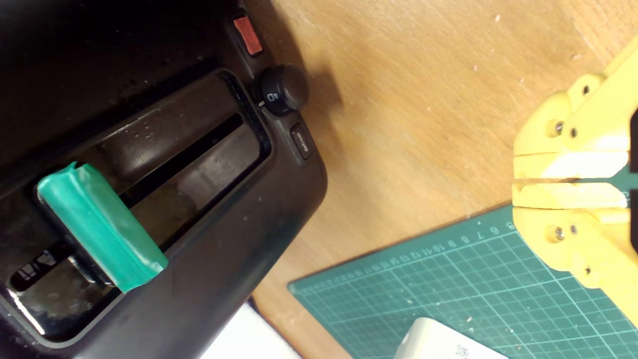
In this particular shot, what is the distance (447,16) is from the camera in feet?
0.815

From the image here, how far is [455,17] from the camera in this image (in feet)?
0.810

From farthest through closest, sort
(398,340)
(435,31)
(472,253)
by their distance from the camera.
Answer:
(398,340) > (472,253) > (435,31)

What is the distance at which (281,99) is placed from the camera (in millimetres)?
269

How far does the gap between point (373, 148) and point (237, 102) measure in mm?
137

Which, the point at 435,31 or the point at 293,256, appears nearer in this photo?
the point at 435,31

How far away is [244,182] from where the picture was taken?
0.253 metres

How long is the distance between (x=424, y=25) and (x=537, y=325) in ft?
0.982

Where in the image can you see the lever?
[102, 226]

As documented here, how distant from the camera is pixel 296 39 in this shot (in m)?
0.314

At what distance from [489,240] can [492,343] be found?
15.0 cm

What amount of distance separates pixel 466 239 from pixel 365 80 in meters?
0.171

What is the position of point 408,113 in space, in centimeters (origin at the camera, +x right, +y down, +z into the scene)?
(8.1, -6.1, 30.1)

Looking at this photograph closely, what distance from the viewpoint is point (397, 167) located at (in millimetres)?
337

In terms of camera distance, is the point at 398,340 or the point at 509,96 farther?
the point at 398,340

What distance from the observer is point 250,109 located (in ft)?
0.867

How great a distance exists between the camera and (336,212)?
0.413 m

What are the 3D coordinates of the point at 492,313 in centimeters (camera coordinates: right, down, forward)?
(18.8, 12.7, 38.1)
